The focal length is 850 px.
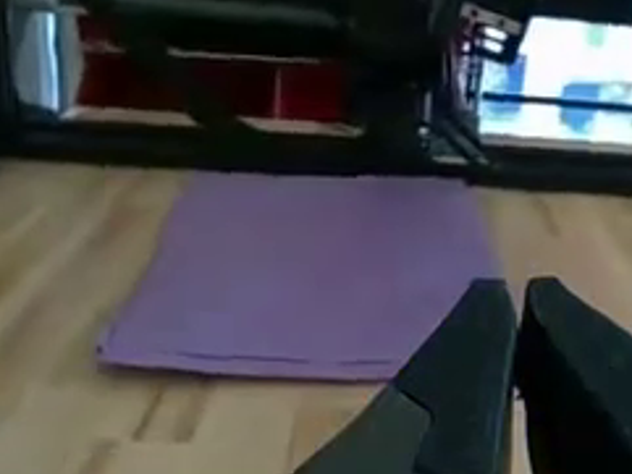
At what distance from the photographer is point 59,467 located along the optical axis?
1.279 feet

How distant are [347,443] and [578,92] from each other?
8.043ft

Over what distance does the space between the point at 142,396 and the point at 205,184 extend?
31.9 centimetres

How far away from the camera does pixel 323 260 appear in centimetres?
59.6

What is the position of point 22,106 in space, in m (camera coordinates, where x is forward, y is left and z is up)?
(0.808, 0.262, 0.120)

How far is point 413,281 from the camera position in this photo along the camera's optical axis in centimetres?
56.8

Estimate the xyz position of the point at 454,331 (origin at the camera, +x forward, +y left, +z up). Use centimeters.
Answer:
(8.7, -1.4, -1.0)

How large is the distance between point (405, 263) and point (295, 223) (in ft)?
0.34

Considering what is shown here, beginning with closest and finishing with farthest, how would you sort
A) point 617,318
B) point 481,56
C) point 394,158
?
point 617,318 → point 481,56 → point 394,158

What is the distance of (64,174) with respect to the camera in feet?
2.44

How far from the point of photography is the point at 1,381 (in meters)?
0.45

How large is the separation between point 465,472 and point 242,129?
0.76 meters

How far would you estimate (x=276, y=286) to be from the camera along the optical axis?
0.56 metres

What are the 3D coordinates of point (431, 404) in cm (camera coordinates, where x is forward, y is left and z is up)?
(7.1, -1.0, -1.4)

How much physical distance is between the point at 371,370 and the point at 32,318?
19.6cm

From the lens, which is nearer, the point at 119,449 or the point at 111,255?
the point at 119,449

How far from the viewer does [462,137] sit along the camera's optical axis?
76.3 cm

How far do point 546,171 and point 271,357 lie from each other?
0.39m

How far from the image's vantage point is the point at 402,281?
56.7 cm

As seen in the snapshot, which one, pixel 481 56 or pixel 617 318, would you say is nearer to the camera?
pixel 617 318

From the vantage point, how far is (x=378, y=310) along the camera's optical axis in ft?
1.73

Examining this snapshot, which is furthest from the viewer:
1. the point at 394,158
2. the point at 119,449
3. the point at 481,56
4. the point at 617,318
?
the point at 394,158
